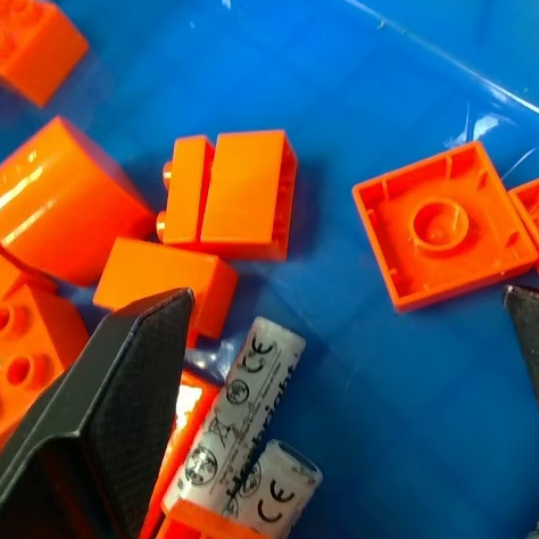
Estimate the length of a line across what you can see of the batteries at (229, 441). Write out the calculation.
Actual size ≈ 4.4 cm
Edge pixels: (201, 507), (279, 324)
Apparent size = √((279 − 201)² + (507 − 324)²) = 199 px
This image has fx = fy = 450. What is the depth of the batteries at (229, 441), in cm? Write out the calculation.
Depth = focal length × actual size ÷ apparent size = 450 × 4.4 ÷ 199 = 9.9 cm
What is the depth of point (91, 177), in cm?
11.2
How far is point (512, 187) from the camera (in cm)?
11.3
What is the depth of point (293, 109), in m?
0.137
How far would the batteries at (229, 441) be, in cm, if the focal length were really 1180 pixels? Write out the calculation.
Depth = focal length × actual size ÷ apparent size = 1180 × 4.4 ÷ 199 = 26.1 cm
